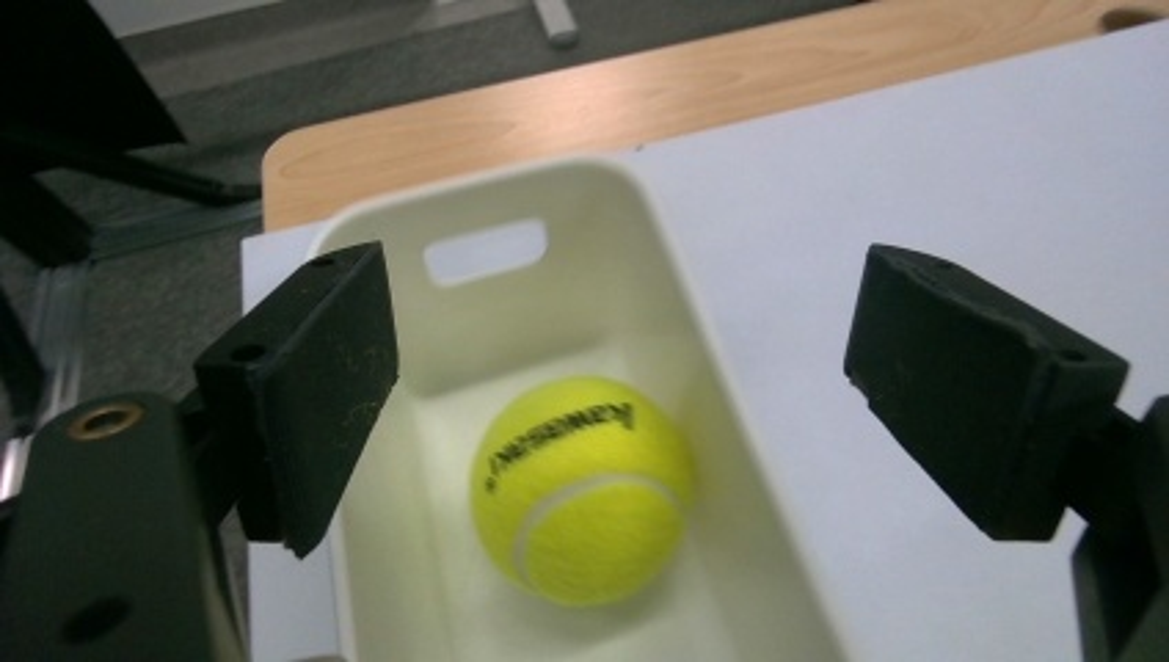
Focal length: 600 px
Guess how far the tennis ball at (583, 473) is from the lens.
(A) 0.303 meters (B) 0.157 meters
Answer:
B
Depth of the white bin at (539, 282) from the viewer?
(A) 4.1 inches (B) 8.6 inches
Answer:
B
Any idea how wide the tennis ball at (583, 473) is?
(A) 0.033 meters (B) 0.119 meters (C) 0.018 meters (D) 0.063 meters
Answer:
D
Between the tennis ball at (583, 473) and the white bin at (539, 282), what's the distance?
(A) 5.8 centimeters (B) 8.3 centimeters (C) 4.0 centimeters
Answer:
B
